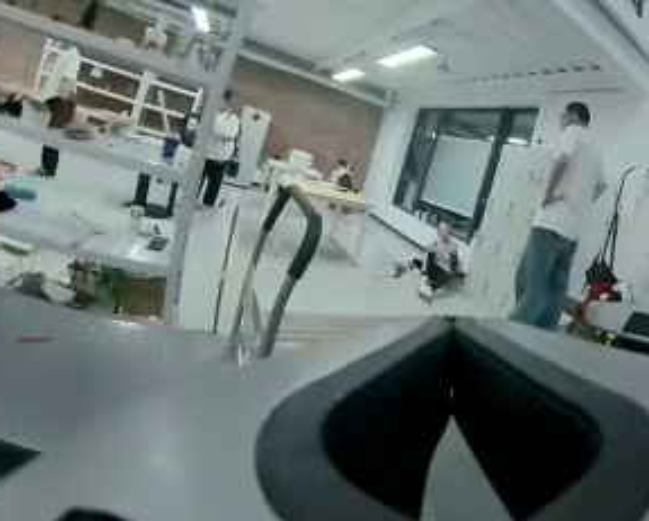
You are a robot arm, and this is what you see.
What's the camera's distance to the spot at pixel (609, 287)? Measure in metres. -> 2.21 m
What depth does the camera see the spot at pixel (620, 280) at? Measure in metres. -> 2.20 m
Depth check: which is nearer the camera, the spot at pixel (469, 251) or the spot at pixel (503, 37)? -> the spot at pixel (503, 37)
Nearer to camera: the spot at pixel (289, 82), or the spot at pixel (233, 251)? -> the spot at pixel (233, 251)
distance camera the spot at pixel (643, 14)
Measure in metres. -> 1.73 m
